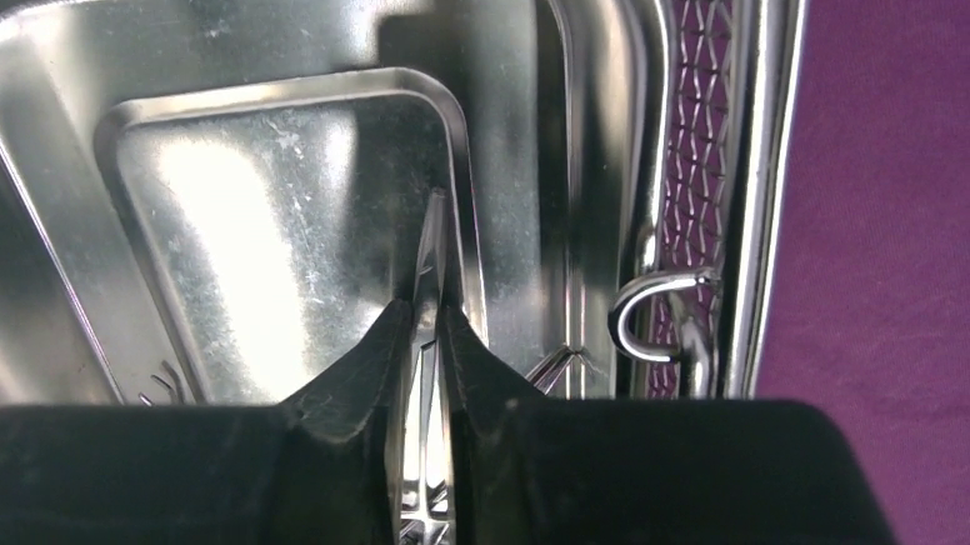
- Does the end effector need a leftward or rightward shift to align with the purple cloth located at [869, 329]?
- Right
